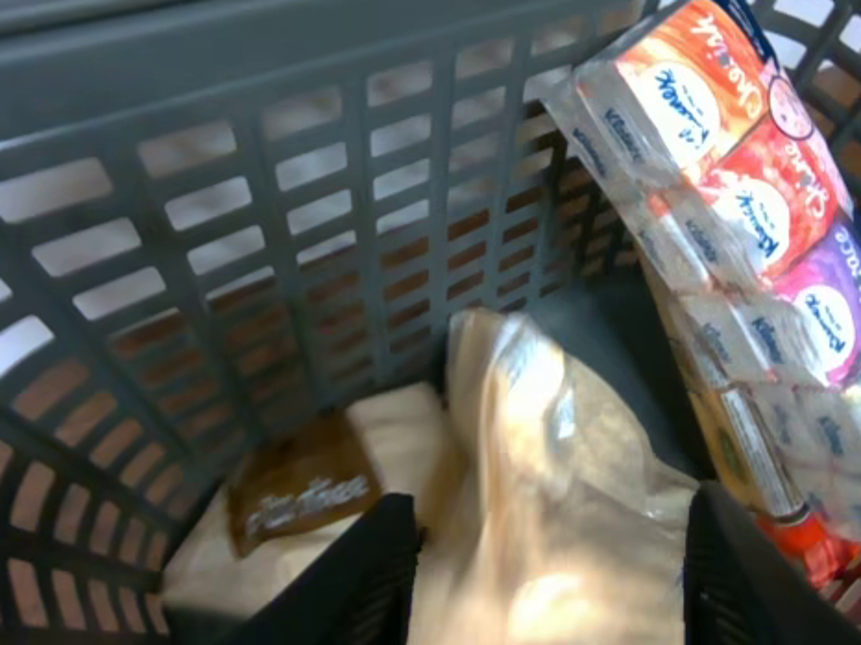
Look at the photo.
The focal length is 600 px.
> How wide is the brown-labelled packet from the gripper's point of view?
2.6 in
> Of the brown-labelled packet and the basket, which has the smaller depth?
the basket
